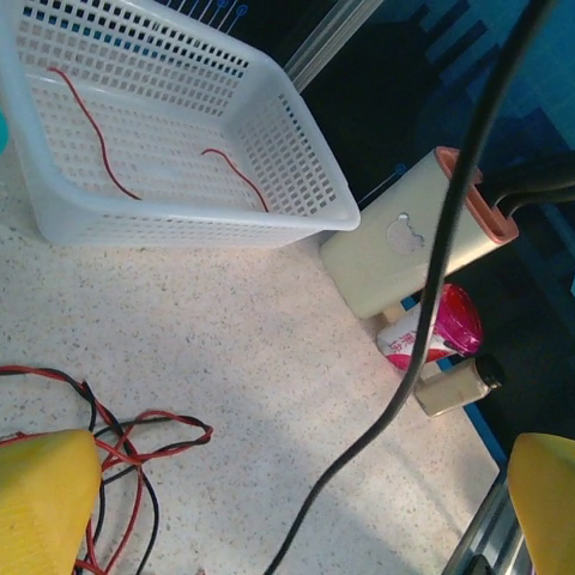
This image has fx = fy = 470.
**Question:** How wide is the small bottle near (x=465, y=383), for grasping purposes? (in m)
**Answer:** 0.045 m

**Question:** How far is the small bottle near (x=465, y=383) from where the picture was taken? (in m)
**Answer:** 0.567 m

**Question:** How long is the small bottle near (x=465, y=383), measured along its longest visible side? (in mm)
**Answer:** 111 mm

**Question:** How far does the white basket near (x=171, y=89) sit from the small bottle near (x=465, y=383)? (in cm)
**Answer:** 49.5 cm

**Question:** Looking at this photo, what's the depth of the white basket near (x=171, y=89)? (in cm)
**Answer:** 53.9 cm

